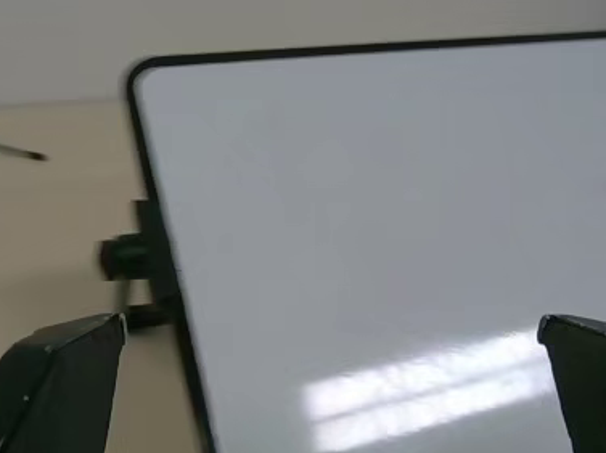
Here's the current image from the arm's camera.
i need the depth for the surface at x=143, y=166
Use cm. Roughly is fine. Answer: 20 centimeters.
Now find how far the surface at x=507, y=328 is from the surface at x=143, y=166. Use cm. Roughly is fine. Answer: 13 centimeters.
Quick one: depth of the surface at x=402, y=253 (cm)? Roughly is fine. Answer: 21 centimeters.
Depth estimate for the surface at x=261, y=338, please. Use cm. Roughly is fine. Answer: 19 centimeters.
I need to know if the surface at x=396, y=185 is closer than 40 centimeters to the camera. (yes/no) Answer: Yes.
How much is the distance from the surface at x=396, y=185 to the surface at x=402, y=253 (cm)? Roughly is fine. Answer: 3 centimeters.
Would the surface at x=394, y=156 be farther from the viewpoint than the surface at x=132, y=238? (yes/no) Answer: Yes.
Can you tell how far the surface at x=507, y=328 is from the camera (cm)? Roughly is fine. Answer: 21 centimeters.
